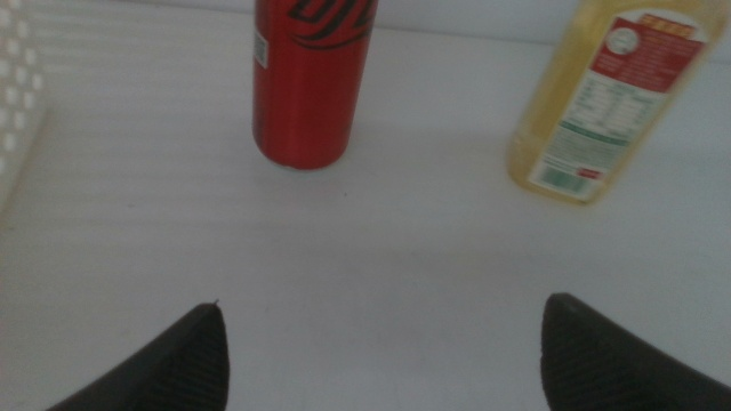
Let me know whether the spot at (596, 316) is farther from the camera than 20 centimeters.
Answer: no
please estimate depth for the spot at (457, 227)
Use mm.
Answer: About 316 millimeters.
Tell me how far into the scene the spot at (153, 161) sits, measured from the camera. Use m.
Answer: I'd estimate 0.300 meters.
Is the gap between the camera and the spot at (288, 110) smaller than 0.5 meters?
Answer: yes
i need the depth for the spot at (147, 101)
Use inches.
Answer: The camera is 13.1 inches from the spot at (147, 101).
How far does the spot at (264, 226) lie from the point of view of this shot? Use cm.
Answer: It's 28.3 centimeters away.
